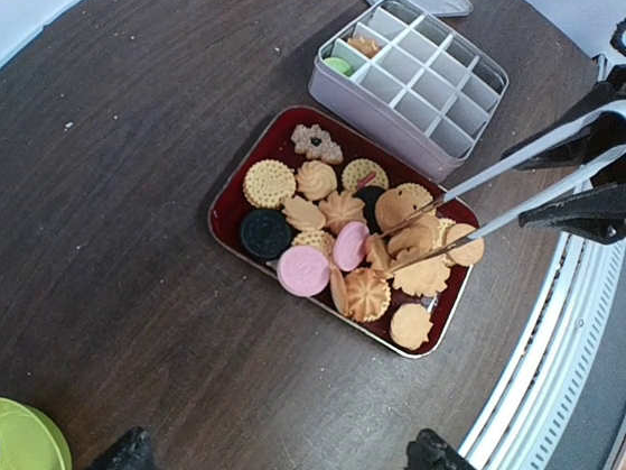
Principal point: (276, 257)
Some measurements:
Assuming the axes x right, y down, z forward, what is the location of the tan cookie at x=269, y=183 in cm relative to the camera? -> (-0.7, -6.8, 34.0)
